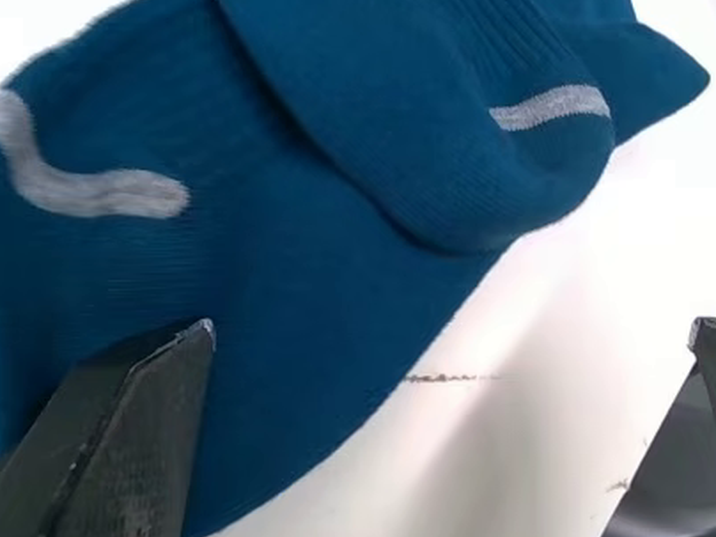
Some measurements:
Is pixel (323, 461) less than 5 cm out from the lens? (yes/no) No.
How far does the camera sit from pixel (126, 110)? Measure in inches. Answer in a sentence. Seen from the camera, pixel (126, 110) lies at a depth of 4 in.
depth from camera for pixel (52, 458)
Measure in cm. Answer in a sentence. Looking through the camera, pixel (52, 458) is about 6 cm away.
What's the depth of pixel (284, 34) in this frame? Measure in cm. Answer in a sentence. The estimated depth of pixel (284, 34) from the camera is 12 cm.
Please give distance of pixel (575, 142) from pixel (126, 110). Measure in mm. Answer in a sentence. Pixel (575, 142) and pixel (126, 110) sit about 82 mm from each other.
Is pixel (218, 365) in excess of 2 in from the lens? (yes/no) Yes.
